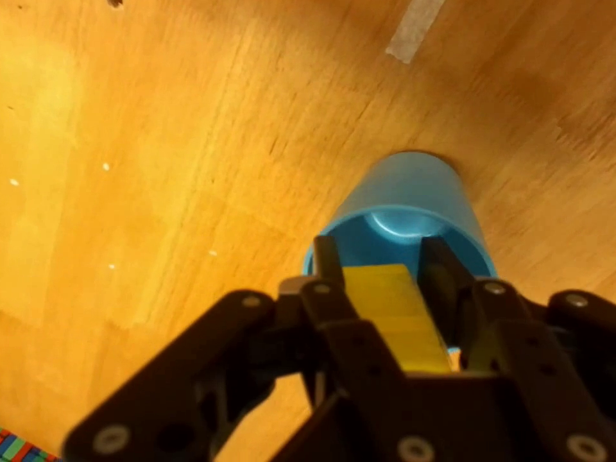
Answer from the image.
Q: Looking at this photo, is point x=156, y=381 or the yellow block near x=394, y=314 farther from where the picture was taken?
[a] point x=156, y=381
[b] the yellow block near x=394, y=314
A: [b]
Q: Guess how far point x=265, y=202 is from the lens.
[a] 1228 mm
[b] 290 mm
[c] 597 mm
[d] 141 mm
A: [b]
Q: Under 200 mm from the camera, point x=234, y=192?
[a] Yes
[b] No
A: [b]
